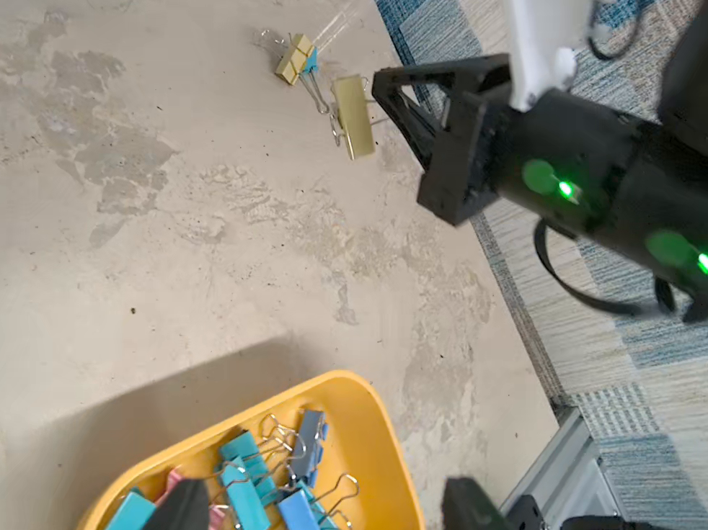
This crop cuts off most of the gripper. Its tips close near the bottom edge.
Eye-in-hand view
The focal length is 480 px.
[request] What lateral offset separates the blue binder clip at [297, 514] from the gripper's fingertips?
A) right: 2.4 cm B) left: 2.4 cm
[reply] B)
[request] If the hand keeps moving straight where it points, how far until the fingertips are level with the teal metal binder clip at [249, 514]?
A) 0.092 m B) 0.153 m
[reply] B)
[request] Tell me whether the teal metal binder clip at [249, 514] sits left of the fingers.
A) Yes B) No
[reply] A)
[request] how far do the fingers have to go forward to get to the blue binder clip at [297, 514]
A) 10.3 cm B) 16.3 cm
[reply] B)
